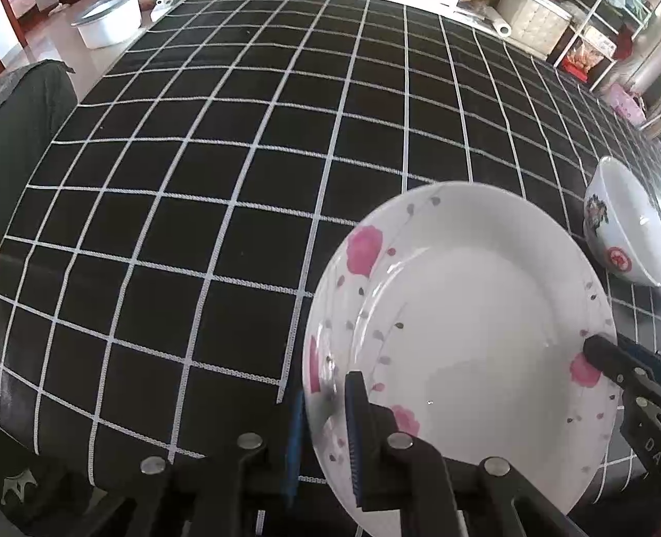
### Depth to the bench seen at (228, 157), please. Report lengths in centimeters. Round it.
19 cm

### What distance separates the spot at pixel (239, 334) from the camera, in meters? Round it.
0.15 m

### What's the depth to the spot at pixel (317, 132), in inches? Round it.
8 in

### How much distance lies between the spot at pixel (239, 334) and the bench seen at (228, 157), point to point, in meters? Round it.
0.12 m

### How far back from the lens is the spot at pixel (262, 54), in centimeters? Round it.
24 cm

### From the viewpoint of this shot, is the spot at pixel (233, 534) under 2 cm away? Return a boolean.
False

